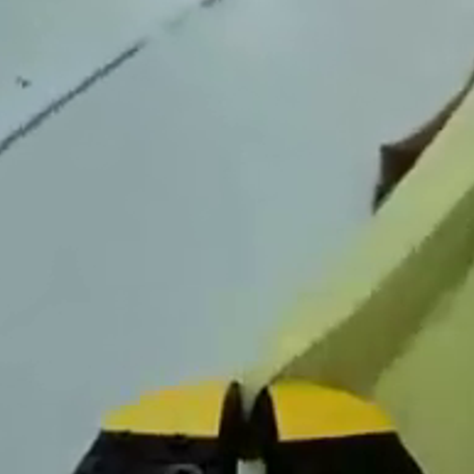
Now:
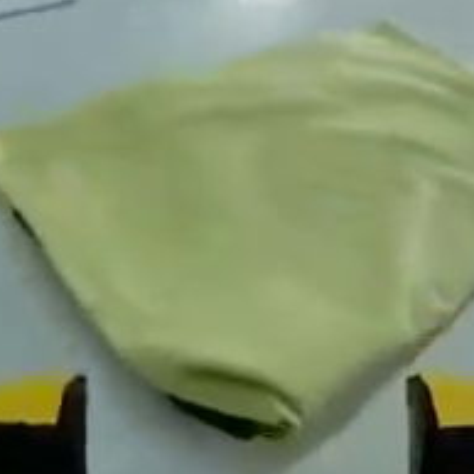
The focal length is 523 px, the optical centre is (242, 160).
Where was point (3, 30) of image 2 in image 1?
[69, 145]
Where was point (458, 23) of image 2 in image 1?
out of view
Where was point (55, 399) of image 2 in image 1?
on the gripper
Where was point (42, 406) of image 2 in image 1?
on the gripper
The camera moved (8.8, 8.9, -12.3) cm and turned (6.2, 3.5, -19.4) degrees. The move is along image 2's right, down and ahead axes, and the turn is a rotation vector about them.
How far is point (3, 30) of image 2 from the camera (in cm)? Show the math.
Match in image 1: (69, 145)
Lens distortion: too large to triangulate
Depth by eye ~ 36.9 cm
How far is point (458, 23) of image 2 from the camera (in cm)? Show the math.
Match in image 1: out of view, so can't triangulate
Depth by eye ~ 49.8 cm
